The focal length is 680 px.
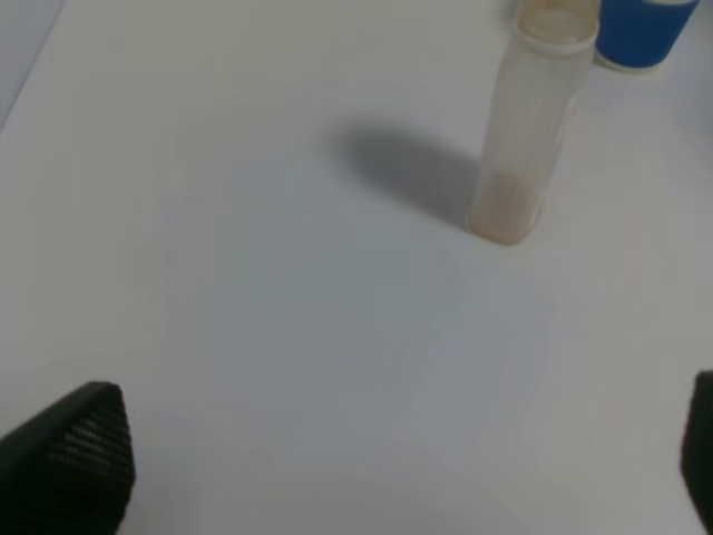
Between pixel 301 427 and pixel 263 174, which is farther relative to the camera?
pixel 263 174

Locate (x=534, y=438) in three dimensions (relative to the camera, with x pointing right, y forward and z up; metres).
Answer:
(0.085, 0.325, -0.083)

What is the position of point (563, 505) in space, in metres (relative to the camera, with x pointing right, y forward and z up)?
(0.093, 0.305, -0.108)

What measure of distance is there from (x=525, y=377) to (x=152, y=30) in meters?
0.399

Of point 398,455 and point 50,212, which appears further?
point 50,212

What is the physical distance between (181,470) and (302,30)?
365 mm

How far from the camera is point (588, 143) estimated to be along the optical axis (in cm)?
46.1

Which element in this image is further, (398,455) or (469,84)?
(469,84)

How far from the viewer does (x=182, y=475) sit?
0.313 metres

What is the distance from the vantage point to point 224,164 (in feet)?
1.467

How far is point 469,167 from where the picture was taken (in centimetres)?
44.5

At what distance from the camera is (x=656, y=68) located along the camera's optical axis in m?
0.506

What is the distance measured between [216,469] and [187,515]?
23mm

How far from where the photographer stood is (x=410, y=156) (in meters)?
0.452

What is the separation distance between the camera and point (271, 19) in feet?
1.818

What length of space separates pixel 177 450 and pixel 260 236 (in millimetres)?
138

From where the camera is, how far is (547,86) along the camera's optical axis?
32.1cm
